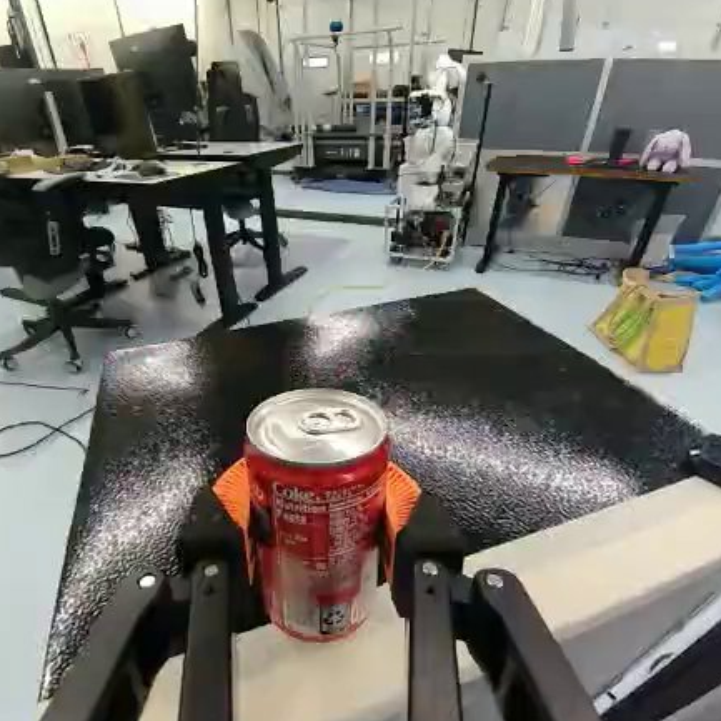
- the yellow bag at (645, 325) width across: 15.0 in
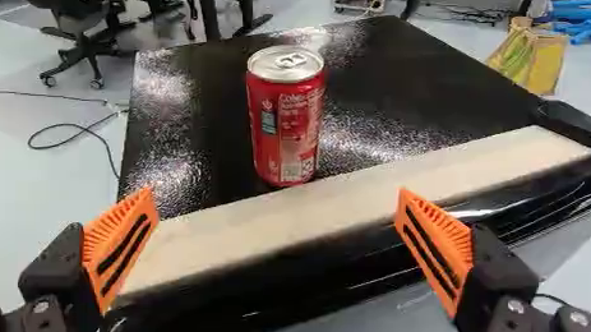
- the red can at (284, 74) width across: 2.0 in
